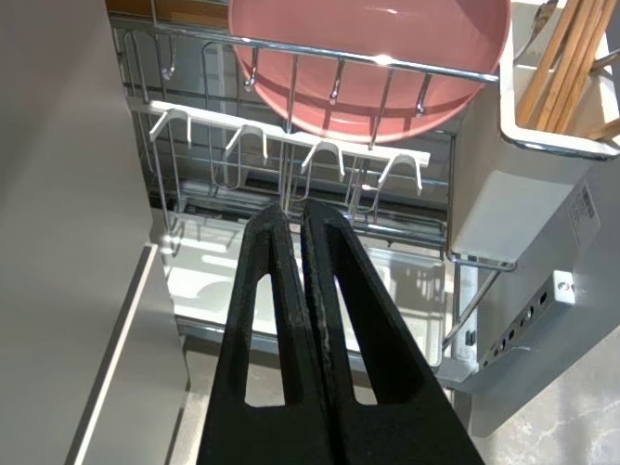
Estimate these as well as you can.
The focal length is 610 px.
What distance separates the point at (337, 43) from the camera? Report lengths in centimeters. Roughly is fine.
The estimated depth of the point at (337, 43) from the camera is 48 centimeters.
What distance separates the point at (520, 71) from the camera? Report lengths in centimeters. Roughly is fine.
The estimated depth of the point at (520, 71) from the camera is 46 centimeters.
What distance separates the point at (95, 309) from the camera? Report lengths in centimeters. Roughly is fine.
The estimated depth of the point at (95, 309) from the camera is 39 centimeters.
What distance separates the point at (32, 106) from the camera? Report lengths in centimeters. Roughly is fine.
The estimated depth of the point at (32, 106) from the camera is 26 centimeters.
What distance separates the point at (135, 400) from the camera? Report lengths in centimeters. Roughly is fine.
The estimated depth of the point at (135, 400) from the camera is 52 centimeters.
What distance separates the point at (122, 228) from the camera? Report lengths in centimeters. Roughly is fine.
The estimated depth of the point at (122, 228) from the camera is 41 centimeters.
